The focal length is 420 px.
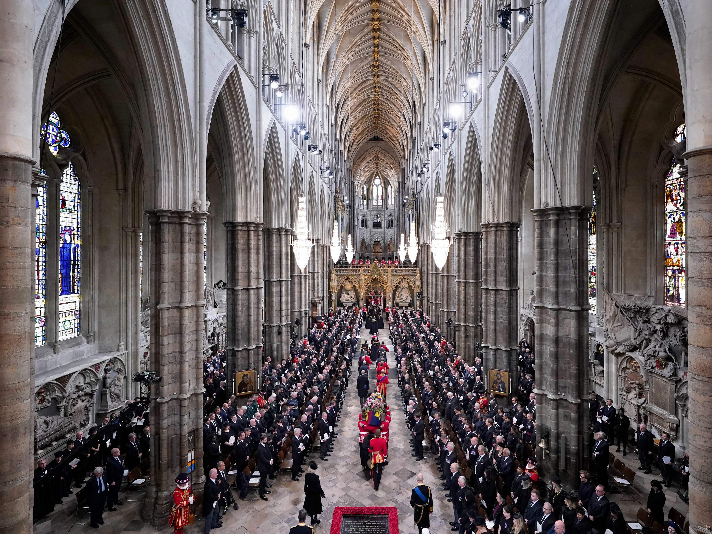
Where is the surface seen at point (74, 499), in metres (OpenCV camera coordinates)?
(-6.79, 5.63, 10.51)

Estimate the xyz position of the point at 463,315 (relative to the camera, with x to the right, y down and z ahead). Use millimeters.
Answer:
(5569, 2486, 21364)

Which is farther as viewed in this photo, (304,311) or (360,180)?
(360,180)

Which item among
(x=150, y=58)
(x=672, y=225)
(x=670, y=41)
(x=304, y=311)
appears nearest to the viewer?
(x=150, y=58)

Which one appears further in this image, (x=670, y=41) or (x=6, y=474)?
(x=670, y=41)

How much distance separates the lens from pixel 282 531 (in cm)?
883

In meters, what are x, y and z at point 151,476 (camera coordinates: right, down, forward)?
(-4.51, 4.64, 9.52)

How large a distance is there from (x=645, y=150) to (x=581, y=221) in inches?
309

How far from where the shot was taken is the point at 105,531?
902 cm

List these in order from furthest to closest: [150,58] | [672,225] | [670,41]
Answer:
[672,225]
[670,41]
[150,58]

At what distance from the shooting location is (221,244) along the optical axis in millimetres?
26114

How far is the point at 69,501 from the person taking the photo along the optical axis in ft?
34.1

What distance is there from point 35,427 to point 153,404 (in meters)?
5.78

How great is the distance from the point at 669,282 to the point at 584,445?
26.8 ft

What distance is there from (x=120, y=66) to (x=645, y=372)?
17.8m

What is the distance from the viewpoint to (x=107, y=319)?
16.8 metres

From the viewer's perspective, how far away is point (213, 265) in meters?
25.8

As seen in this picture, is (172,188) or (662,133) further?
(662,133)

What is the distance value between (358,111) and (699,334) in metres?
52.7

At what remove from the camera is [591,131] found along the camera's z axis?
33.1ft

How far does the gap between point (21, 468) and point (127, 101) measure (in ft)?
36.1

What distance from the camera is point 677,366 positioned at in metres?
11.8

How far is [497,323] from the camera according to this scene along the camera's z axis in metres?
16.1
